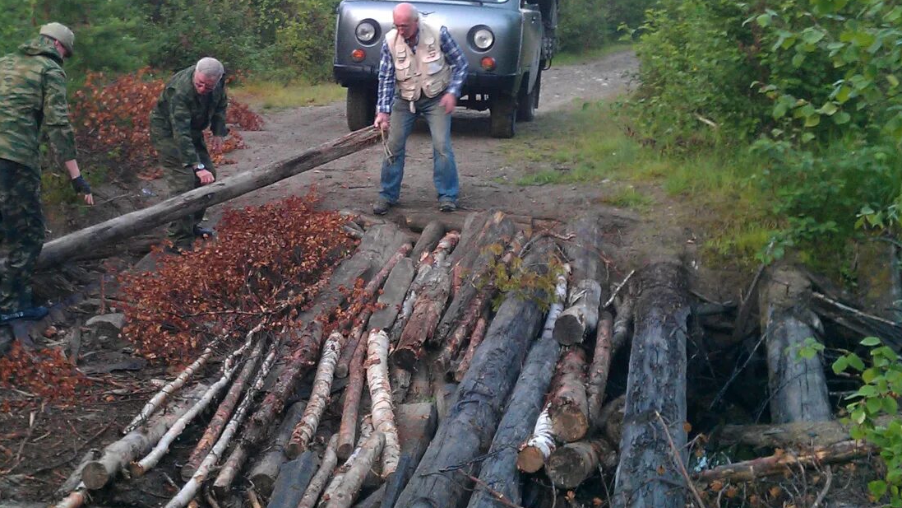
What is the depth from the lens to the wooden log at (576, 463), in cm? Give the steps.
Edge pixels: (548, 478), (609, 443)
Physical span parallel to the image plane ≈ 35.9 cm
Span in pixels = √((609 − 548)² + (478 − 443)²) = 70 px
Focal length ≈ 1080 px
Distance from the camera = focal length × physical span / span in pixels = 1080 × 35.9 / 70 = 553.9 cm
